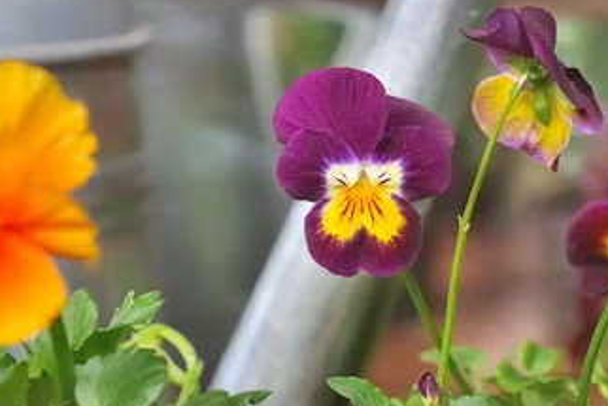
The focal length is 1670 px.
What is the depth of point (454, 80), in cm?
39.8
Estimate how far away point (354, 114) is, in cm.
32.8
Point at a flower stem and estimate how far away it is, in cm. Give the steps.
Position in the image: (465, 229)
Edges: (439, 384), (522, 78)
Apparent size = √((522 - 439)² + (384 - 78)²) = 317 px
True size ≈ 6.2 cm
Distance from the camera = focal length · true size / apparent size = 1670 · 6.2 / 317 = 32.7 cm
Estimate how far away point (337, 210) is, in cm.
33.2
